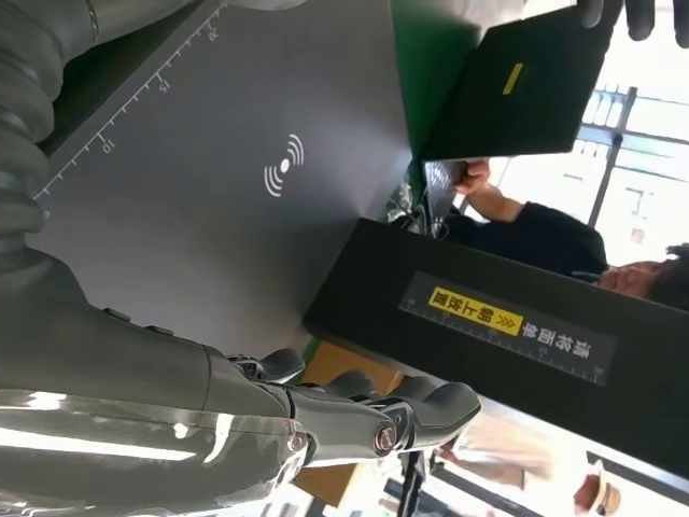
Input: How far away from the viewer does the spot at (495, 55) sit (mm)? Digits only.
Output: 795
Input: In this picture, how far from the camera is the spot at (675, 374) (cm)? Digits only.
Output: 37.8
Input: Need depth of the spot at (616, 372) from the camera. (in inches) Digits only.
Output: 15.3
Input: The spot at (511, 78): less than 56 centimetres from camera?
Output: no
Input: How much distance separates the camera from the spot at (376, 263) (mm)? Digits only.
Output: 508
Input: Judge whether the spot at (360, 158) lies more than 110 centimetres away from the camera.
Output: no
